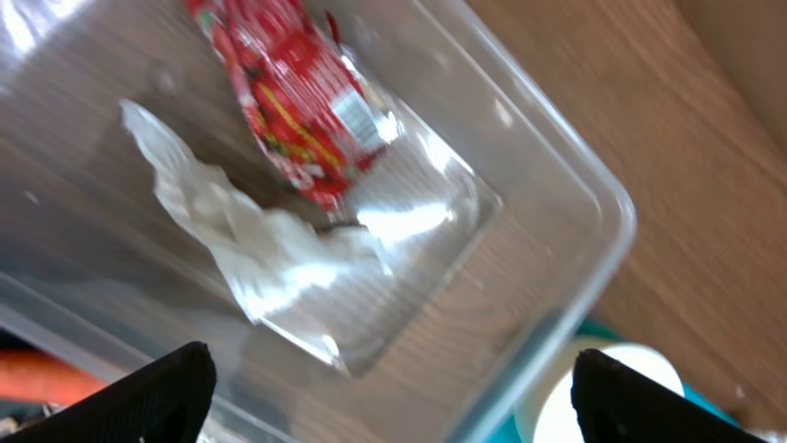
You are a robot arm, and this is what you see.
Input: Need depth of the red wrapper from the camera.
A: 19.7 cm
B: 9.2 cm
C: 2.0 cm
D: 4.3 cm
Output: A
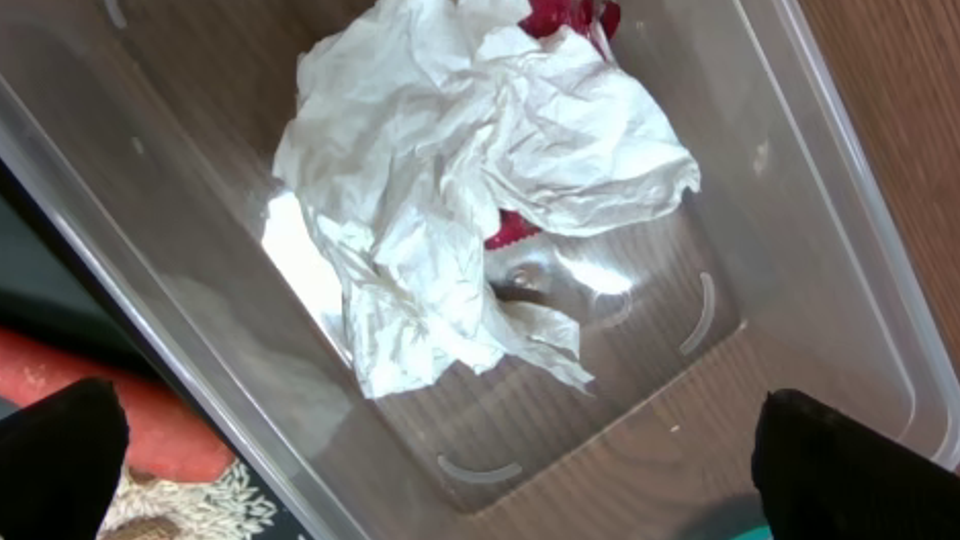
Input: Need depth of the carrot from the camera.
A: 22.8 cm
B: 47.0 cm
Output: A
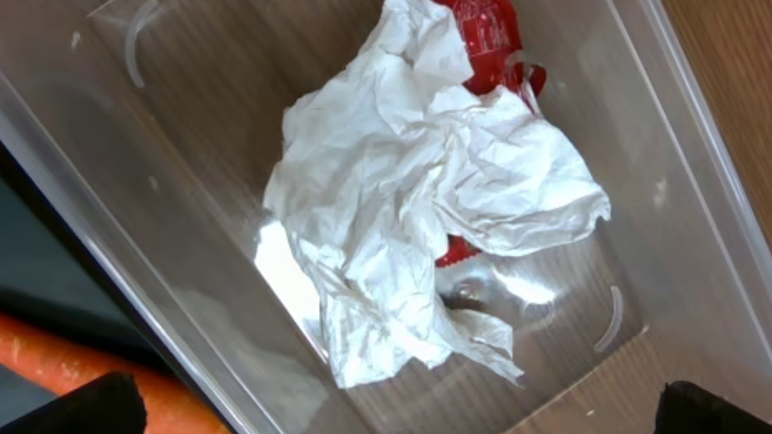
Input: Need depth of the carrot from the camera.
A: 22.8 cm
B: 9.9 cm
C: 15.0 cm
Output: A
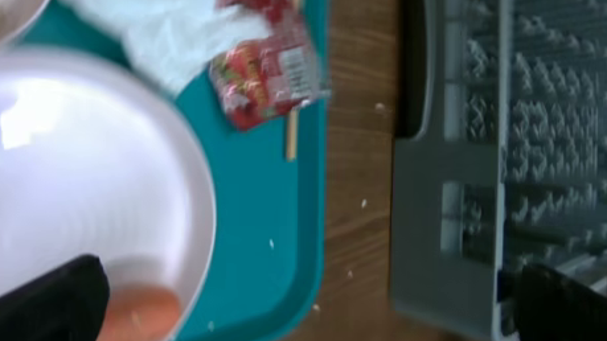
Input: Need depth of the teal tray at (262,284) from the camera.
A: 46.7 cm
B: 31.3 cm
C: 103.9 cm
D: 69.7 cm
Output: B
